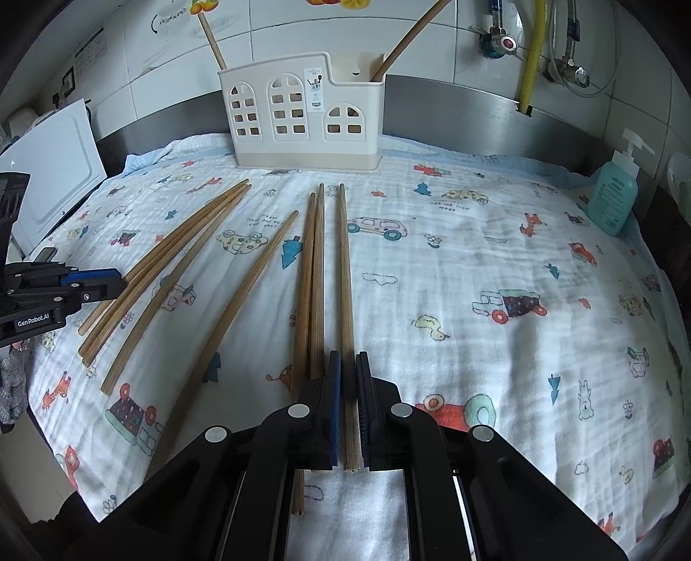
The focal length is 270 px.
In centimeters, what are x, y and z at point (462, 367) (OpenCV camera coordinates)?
(6.1, 3.8, 12.4)

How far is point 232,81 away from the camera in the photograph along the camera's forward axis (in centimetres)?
21.4

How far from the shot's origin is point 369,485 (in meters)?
0.09

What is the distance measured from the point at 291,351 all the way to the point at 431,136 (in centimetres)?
39.2

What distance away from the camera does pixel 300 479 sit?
9.2 centimetres

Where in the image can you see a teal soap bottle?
[612,195]

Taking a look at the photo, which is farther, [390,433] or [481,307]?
[481,307]

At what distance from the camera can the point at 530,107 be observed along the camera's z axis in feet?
0.88

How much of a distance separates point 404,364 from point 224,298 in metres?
0.12

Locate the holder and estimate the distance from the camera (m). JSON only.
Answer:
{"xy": [302, 116], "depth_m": 0.238}

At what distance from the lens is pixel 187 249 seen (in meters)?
0.20

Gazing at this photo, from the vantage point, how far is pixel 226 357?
0.430 ft

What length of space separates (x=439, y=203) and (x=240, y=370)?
218mm

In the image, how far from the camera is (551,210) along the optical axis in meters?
0.24

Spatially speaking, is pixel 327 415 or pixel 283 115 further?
pixel 283 115

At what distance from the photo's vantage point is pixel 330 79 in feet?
0.66

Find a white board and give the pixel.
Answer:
(51, 172)

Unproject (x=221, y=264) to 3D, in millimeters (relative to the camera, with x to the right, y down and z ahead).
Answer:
(-91, -21, 180)

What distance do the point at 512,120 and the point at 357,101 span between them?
0.914 ft

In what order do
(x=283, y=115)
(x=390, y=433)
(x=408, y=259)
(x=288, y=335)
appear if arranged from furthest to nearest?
(x=283, y=115)
(x=408, y=259)
(x=288, y=335)
(x=390, y=433)
